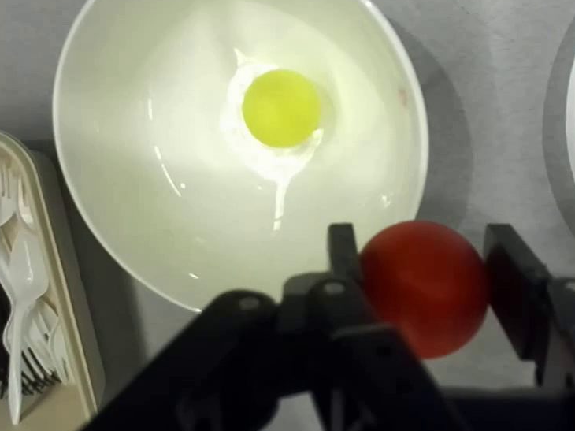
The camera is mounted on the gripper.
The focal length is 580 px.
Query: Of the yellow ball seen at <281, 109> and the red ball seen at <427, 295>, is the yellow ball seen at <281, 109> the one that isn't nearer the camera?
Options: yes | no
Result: yes
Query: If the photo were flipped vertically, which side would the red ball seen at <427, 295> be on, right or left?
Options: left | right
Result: right
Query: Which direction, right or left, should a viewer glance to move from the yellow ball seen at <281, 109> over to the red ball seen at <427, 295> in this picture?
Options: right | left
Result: right
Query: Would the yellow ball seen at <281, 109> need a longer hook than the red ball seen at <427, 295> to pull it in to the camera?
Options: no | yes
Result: yes
